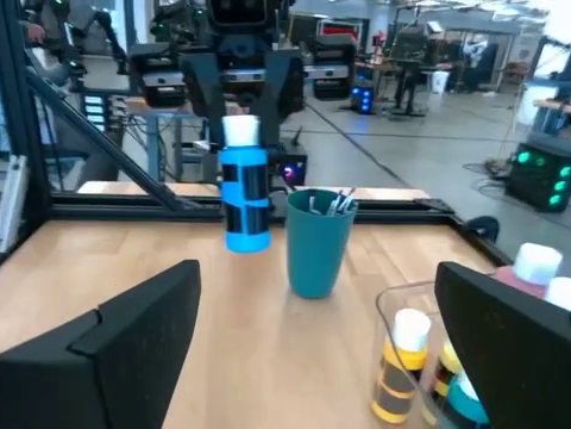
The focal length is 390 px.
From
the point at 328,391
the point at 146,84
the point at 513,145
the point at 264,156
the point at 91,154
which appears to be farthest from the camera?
the point at 513,145

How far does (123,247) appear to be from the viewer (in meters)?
0.575

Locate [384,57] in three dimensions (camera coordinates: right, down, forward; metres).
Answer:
(1.384, -2.176, 5.347)

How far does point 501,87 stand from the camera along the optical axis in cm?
516.9

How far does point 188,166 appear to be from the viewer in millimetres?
3275

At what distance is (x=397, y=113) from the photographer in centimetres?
567.8

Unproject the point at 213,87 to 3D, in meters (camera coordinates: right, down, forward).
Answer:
(-0.055, -0.096, 0.293)

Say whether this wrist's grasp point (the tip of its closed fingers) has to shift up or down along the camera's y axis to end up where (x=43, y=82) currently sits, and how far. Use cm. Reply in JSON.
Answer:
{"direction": "up", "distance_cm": 20.8}

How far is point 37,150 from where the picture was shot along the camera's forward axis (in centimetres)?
59.4

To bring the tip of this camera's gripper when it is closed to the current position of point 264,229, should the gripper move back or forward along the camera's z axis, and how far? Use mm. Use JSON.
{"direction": "forward", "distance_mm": 172}

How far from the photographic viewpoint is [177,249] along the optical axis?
1.900 feet

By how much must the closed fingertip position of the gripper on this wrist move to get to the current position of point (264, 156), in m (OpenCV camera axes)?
(-0.026, -0.059, 0.168)

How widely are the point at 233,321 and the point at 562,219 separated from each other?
350.4 centimetres

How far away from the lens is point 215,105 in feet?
0.942

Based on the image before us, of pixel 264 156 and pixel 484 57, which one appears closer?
pixel 264 156

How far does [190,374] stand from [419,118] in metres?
5.880

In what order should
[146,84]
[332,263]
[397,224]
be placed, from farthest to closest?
1. [397,224]
2. [332,263]
3. [146,84]

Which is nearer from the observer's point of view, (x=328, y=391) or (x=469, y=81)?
(x=328, y=391)

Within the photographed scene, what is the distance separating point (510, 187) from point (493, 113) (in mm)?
2226

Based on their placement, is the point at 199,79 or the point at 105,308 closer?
the point at 105,308

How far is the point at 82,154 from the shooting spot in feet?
6.766

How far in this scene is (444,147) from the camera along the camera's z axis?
194.00 inches

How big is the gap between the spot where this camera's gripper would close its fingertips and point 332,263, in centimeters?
36.5

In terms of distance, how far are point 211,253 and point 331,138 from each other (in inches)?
175.92

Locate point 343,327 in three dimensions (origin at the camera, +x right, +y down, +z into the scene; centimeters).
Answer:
(6.7, 13.0, 44.8)

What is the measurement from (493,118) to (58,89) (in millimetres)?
5806

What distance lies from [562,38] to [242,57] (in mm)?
4549
